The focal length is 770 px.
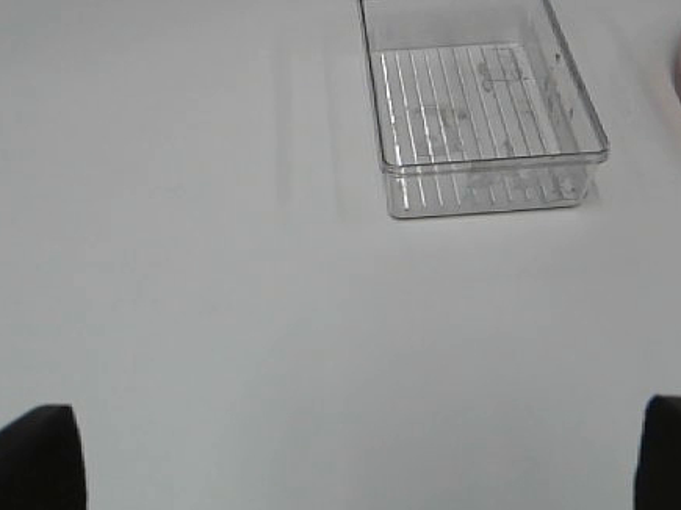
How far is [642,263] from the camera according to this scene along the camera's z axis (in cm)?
45.1

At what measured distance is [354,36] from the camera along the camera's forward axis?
0.60m

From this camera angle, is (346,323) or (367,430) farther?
(346,323)

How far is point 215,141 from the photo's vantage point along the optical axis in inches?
20.91

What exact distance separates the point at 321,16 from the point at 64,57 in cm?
20.1

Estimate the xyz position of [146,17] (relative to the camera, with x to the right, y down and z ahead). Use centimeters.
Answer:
(-15.6, -19.1, 62.9)

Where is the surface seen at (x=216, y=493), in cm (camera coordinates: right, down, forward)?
(-5.8, 11.3, 36.9)

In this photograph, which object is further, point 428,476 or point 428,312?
point 428,312

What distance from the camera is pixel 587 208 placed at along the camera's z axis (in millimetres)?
481

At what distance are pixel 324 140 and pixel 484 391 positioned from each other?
0.709 feet

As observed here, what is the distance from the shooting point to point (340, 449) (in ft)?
1.25

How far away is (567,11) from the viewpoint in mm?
617

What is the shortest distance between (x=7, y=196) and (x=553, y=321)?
13.70 inches

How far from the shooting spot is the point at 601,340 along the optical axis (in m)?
0.42

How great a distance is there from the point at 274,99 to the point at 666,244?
0.924 feet

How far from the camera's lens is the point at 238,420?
0.39 meters

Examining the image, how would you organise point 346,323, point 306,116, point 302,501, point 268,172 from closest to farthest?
point 302,501, point 346,323, point 268,172, point 306,116

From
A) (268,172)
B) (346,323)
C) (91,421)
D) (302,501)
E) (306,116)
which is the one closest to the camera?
(302,501)

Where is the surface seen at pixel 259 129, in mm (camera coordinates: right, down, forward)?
(-57, -88, 538)

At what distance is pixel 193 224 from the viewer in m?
0.48

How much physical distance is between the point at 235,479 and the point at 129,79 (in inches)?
13.06

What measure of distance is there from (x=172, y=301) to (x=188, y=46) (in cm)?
24.6
